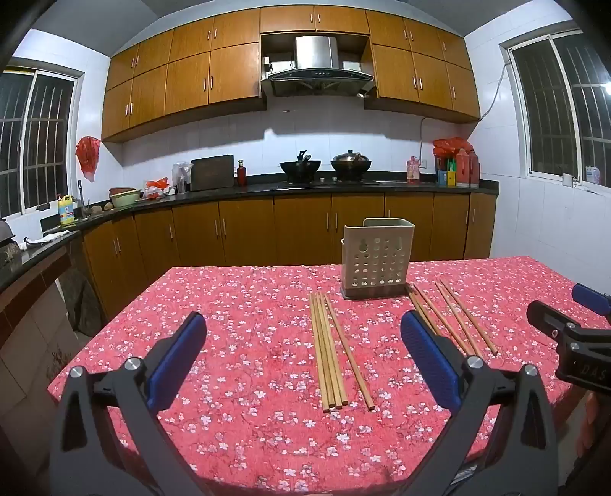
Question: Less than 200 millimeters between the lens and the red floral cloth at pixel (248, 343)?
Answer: No

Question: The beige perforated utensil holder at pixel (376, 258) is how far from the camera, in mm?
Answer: 416 millimeters

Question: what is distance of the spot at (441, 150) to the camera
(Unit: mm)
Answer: 1838 millimeters

